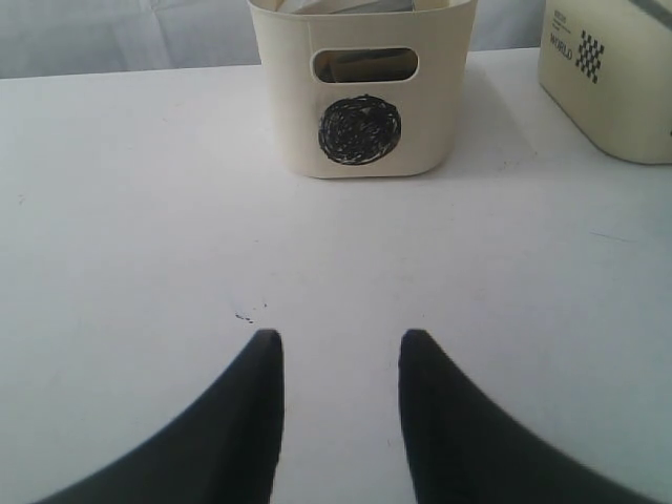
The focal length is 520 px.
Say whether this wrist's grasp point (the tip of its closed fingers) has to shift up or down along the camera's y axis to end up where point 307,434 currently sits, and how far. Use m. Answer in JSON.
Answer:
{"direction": "down", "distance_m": 0.063}

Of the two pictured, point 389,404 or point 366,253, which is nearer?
point 389,404

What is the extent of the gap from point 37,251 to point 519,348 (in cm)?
32.1

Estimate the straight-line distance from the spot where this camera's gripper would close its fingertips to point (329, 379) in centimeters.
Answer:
15.2

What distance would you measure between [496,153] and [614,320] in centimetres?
19.8

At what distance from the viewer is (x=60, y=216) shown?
1.307ft

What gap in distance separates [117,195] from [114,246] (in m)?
0.073

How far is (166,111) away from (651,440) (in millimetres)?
517

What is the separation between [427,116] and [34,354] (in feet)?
0.948

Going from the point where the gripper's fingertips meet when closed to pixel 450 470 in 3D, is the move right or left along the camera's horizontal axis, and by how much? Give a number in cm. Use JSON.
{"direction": "right", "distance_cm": 1.9}

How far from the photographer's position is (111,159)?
0.476 meters

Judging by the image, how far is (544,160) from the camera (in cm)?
43.7

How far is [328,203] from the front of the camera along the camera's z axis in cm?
40.1

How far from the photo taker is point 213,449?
7.9 centimetres

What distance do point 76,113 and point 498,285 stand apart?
1.591 ft

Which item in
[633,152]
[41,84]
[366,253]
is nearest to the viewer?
[366,253]

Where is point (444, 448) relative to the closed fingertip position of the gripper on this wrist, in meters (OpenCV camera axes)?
(0.019, 0.009, -0.023)

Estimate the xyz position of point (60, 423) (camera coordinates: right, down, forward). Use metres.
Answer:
(-0.131, 0.093, 0.250)

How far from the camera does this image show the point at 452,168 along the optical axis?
43.4 centimetres

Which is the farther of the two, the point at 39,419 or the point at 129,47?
the point at 129,47

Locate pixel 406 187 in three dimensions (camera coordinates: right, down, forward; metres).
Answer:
(0.058, -0.033, 0.413)

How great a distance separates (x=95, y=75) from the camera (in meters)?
0.676

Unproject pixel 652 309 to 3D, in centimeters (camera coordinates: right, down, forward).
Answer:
(18.0, 4.6, 29.5)

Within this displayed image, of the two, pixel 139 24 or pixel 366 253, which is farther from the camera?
pixel 139 24

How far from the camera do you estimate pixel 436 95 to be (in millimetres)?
362

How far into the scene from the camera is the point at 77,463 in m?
0.232

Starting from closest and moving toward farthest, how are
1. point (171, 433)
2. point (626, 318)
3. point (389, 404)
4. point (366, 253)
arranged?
point (171, 433), point (389, 404), point (626, 318), point (366, 253)
